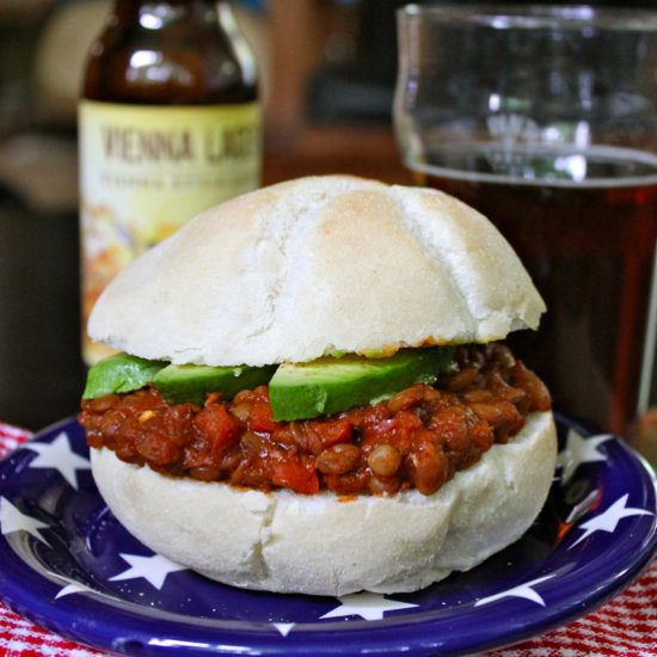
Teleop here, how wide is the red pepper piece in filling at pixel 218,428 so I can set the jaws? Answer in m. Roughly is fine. 0.01m or so.
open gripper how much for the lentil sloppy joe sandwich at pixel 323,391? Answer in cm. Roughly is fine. 11cm, roughly.
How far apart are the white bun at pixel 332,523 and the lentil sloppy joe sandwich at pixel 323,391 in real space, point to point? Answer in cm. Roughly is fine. My estimate is 3cm.
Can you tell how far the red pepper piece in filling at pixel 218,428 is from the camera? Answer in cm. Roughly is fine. Roughly 38cm from the viewpoint.
